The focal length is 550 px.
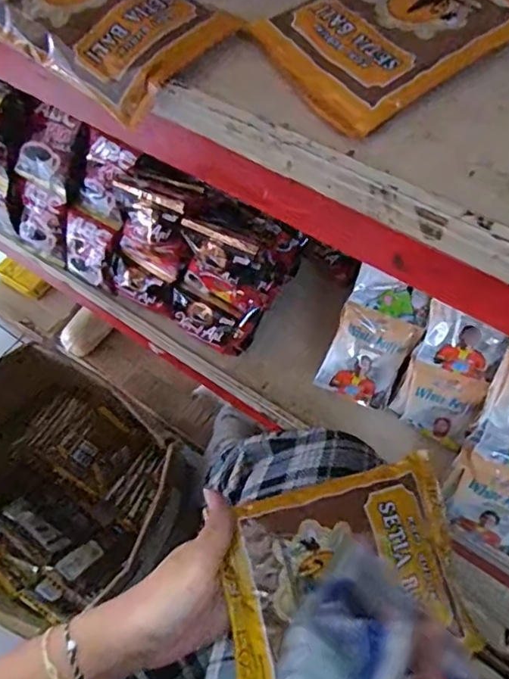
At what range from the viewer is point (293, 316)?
0.705 metres

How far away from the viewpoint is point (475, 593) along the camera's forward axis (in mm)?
848

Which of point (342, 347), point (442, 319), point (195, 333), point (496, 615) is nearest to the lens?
point (442, 319)

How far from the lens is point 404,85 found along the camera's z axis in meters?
0.287

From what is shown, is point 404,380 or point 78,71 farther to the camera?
point 404,380

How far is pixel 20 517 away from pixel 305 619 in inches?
30.45

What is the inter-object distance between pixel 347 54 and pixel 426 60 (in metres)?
0.043

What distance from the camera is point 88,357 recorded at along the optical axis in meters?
1.145

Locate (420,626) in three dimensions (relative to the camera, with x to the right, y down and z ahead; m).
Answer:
(0.106, 0.183, 0.360)

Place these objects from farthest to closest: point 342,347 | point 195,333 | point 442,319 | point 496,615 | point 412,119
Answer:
point 496,615 → point 195,333 → point 342,347 → point 442,319 → point 412,119

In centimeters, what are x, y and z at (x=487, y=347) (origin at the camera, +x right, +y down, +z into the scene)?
(21.9, 0.7, 51.8)

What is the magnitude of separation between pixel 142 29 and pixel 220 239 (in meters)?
0.266

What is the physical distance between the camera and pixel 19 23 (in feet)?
1.028

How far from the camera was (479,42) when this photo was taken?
289 millimetres

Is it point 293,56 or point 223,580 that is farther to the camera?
point 223,580

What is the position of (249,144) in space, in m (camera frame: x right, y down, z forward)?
(-0.003, -0.105, 0.293)

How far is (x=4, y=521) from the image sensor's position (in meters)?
0.959

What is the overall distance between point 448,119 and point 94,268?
1.654 ft

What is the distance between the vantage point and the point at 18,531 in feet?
3.176

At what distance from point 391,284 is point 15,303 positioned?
3.267ft

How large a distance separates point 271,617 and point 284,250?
0.405 m

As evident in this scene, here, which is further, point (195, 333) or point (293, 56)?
point (195, 333)

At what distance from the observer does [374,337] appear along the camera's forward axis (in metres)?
0.575
